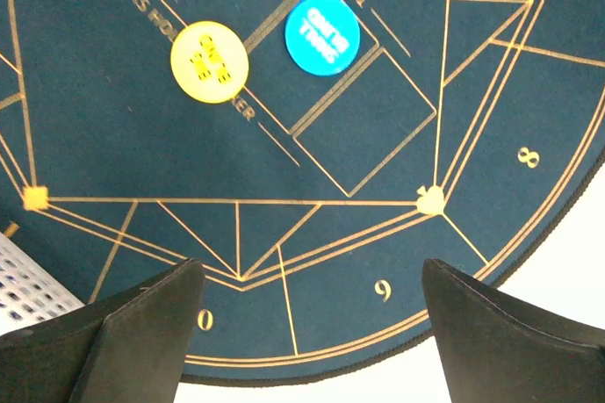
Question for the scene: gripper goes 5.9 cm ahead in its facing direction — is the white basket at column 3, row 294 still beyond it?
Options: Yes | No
No
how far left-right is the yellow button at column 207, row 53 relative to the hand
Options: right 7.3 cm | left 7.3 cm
left 7.3 cm
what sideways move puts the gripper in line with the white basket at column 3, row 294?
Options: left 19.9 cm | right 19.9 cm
left 19.9 cm
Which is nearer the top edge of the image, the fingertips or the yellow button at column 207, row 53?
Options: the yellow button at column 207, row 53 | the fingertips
the yellow button at column 207, row 53
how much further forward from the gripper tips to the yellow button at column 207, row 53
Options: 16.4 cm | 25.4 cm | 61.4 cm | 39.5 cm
16.4 cm
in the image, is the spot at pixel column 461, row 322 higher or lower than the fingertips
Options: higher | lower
lower
